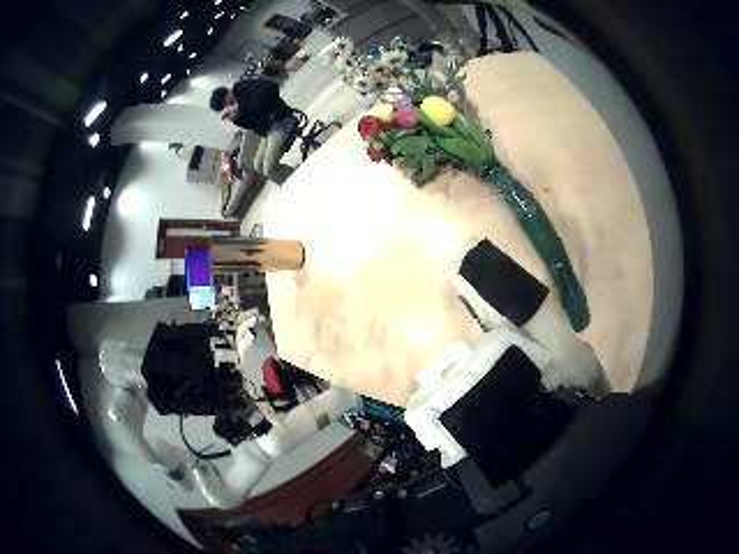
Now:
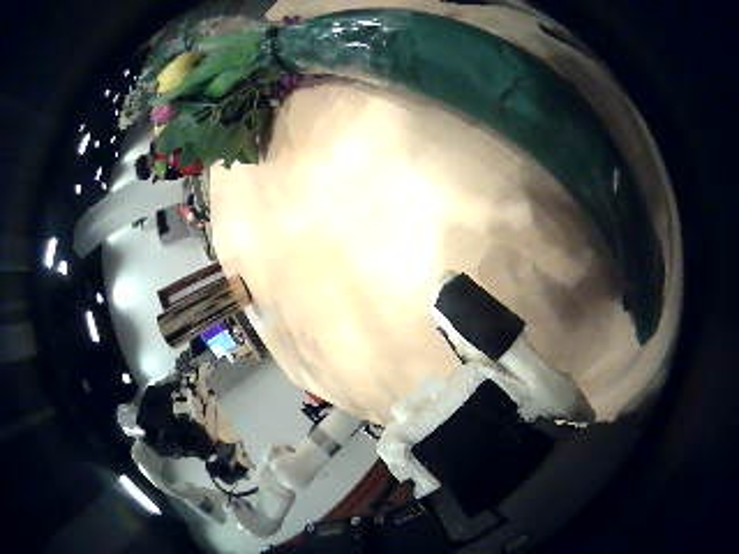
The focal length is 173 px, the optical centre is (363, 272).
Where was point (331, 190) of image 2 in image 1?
[465, 229]
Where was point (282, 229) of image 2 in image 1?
[411, 230]
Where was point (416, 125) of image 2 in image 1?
[513, 226]
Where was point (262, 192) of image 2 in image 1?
[402, 200]
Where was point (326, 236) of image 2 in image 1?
[449, 247]
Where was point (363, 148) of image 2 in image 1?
[490, 222]
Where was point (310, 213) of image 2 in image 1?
[444, 232]
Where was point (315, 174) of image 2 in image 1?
[459, 217]
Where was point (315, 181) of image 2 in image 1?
[457, 220]
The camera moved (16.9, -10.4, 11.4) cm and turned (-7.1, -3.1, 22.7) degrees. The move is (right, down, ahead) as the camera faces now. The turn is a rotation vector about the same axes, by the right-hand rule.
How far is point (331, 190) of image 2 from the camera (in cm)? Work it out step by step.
In image 1: (465, 229)
Lens distortion: too large to triangulate
Depth by eye: about 13.5 cm
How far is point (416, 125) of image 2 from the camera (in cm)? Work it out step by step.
In image 1: (513, 226)
Lens distortion: too large to triangulate
Depth by eye: about 7.8 cm
